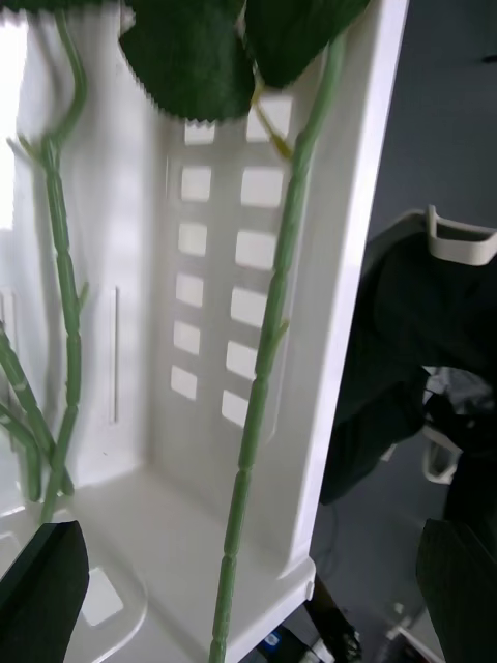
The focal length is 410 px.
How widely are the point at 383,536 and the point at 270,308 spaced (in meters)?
3.244

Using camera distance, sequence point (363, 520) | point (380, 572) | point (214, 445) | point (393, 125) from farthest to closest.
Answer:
point (380, 572), point (363, 520), point (393, 125), point (214, 445)

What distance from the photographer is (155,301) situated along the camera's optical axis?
215 millimetres

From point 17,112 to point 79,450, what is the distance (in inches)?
6.10

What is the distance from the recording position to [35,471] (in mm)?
191

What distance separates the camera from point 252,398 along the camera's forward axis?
0.183 metres

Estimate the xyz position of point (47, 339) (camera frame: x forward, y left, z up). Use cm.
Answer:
(18.3, 8.8, -0.3)

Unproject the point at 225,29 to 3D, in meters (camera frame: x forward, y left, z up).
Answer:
(0.108, 0.005, 0.081)

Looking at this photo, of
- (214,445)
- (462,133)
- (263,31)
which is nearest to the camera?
(263,31)

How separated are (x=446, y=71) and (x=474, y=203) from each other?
81.9cm

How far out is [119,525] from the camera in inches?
7.88

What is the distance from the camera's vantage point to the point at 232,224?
0.177 metres

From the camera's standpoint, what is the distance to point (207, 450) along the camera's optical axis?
0.212 m

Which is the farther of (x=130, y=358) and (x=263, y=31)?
(x=130, y=358)

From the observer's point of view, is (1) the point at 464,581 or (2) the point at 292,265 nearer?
(1) the point at 464,581

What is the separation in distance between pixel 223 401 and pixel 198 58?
14.0 centimetres

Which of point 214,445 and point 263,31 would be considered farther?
point 214,445

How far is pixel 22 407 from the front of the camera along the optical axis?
0.596 ft

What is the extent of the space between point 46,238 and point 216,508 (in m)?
0.154

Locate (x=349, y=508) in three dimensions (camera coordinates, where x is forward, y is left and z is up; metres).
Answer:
(2.383, -0.625, -1.032)

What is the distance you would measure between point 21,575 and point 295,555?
0.462 feet

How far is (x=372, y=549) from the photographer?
9.258 ft

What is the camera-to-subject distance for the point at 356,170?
0.139 meters
